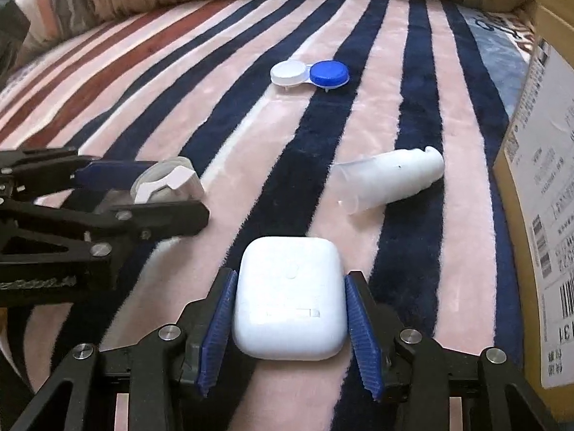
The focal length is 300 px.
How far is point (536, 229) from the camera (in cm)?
9.9
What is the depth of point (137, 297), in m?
0.129
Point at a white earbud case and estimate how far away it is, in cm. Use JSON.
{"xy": [289, 298], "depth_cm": 10.3}
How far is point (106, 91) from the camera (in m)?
0.281
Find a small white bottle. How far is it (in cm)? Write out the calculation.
Position in the image: (384, 179)
Opposite edges: (382, 153), (394, 202)
Size in pixels = sqrt((394 - 382)^2 + (202 - 153)^2) = 50 px
Physical size: about 2.5 cm
Distance from the camera = focal length * physical size / size in pixels = 300 * 2.5 / 50 = 15.0 cm
